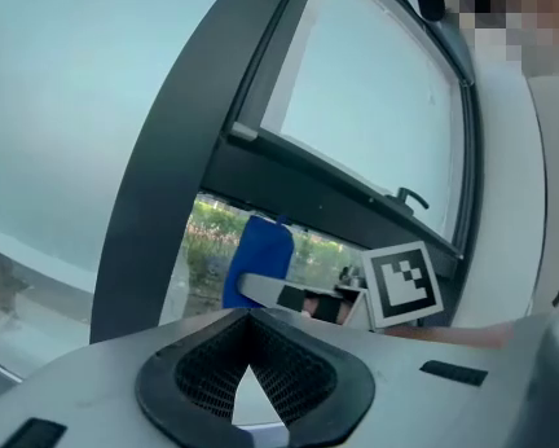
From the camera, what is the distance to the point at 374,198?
0.33 m

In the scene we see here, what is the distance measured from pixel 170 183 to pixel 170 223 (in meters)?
0.04

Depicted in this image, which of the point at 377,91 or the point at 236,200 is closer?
the point at 236,200

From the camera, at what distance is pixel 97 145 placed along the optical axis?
0.20 m

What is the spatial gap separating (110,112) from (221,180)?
21.6cm

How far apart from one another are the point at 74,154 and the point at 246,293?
321 mm

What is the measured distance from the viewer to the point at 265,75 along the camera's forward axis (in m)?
0.22

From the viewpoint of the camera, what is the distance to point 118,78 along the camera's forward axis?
198 millimetres

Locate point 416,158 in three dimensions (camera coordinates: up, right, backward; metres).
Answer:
(0.170, 0.377, -0.481)

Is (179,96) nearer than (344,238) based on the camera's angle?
Yes

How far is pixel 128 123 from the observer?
217 mm

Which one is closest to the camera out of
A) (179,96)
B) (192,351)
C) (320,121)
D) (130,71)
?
(192,351)

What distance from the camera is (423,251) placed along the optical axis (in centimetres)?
15.6

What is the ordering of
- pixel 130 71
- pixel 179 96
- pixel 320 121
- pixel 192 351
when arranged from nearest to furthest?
pixel 192 351 → pixel 179 96 → pixel 130 71 → pixel 320 121

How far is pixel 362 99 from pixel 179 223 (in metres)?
0.46

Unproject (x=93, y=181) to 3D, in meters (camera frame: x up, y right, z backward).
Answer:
(0.061, -0.271, -0.207)

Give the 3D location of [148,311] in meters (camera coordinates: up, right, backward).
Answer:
(-0.095, -0.133, -0.168)

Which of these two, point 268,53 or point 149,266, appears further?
point 268,53

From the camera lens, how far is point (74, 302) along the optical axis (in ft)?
0.71

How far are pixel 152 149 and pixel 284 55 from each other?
23.2cm

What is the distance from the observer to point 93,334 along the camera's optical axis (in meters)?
0.14

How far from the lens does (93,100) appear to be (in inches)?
7.31

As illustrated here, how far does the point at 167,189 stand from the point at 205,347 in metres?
0.15
